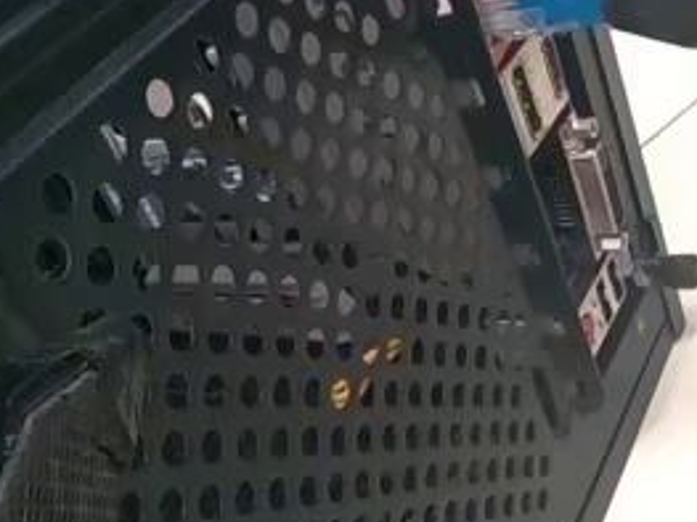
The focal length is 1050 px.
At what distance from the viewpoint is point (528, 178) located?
20.6 cm

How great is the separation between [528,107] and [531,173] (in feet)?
0.066

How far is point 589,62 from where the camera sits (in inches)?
9.50

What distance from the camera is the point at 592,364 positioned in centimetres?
23.2

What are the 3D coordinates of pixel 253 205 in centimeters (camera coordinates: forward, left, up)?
(14.6, 1.3, 0.8)

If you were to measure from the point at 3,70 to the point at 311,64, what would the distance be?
0.181 ft

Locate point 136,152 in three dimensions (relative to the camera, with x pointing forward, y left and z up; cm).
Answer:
(12.7, 2.5, 1.3)

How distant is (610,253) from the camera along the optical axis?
251mm

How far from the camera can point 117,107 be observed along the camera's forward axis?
124 mm

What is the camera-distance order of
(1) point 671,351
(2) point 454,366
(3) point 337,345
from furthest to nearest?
(1) point 671,351, (2) point 454,366, (3) point 337,345

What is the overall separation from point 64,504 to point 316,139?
3.32 inches

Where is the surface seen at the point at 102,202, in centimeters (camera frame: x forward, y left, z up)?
(12.3, 2.9, 0.7)

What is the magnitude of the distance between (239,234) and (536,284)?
91 millimetres

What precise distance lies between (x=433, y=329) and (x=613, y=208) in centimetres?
8.7

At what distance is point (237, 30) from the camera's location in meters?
0.143

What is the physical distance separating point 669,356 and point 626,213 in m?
0.050

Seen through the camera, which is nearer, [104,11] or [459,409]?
[104,11]

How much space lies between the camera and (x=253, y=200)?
14.6cm

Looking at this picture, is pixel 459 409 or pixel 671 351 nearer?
pixel 459 409

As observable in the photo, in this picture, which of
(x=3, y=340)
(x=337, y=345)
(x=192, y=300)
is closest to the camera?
(x=3, y=340)

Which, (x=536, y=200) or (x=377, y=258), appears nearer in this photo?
(x=377, y=258)

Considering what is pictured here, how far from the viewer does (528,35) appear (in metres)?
0.205

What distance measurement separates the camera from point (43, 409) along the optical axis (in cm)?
8.4
